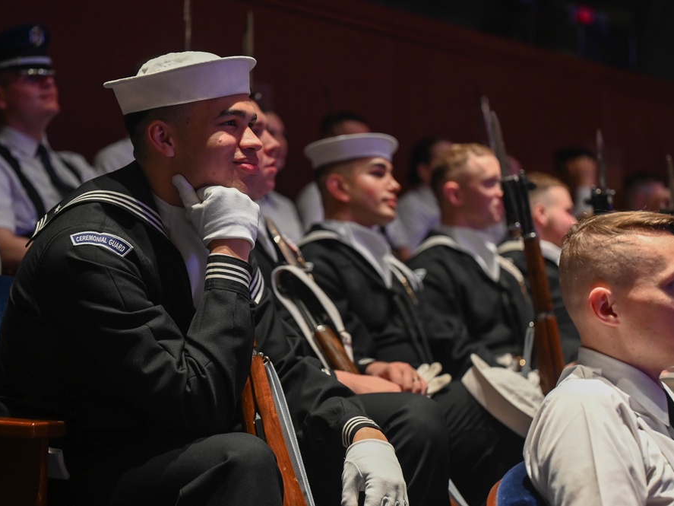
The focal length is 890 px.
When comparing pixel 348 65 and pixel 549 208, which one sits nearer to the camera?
pixel 549 208

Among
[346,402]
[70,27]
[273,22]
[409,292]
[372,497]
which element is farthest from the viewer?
[273,22]

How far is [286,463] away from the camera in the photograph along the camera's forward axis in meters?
2.01

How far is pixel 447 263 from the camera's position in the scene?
4.02 meters

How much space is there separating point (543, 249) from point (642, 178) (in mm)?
2618

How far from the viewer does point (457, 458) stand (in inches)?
116

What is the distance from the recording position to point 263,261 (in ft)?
9.86

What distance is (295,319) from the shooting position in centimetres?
288

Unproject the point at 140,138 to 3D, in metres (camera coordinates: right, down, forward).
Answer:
(-0.49, -0.29, 2.23)

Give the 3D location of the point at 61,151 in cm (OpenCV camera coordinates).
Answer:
(-141, -52, 454)

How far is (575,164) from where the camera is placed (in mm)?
6412

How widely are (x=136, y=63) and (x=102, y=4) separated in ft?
1.11

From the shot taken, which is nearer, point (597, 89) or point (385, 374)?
point (385, 374)

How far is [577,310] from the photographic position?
73.1 inches

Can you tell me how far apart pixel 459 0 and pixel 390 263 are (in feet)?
10.9

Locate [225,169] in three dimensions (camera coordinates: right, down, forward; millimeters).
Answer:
(-274, -205, 2173)

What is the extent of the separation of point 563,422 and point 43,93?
9.79 feet

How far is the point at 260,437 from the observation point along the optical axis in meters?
2.05

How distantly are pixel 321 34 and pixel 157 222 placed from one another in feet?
12.1

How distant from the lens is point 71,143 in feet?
15.0

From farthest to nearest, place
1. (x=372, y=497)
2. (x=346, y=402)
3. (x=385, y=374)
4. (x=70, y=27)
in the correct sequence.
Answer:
(x=70, y=27)
(x=385, y=374)
(x=346, y=402)
(x=372, y=497)

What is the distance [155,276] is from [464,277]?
86.2 inches

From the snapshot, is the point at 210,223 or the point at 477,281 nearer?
the point at 210,223
